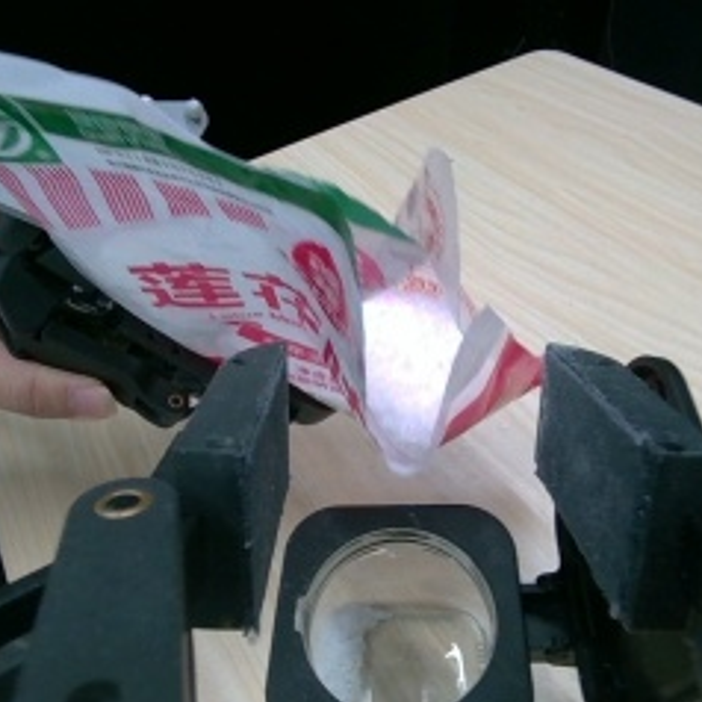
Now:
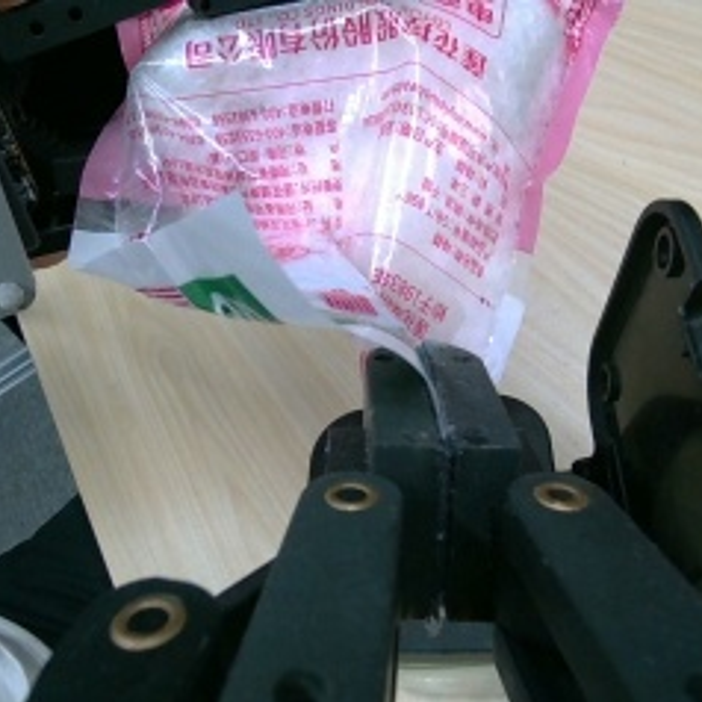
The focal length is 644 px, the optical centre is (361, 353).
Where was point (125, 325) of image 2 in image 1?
hidden
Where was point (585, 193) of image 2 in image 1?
[534, 325]
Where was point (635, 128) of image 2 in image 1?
[579, 274]
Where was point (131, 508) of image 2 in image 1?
hidden
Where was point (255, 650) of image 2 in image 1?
on the gripper
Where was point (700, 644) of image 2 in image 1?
on the gripper
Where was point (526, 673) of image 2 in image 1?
on the gripper
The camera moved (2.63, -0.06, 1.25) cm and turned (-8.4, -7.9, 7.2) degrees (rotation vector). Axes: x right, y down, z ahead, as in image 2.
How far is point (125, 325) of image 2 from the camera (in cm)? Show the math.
In image 1: hidden, so can't triangulate
Estimated depth: about 38.7 cm
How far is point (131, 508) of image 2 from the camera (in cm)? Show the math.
In image 1: hidden, so can't triangulate
Estimated depth: about 31.1 cm
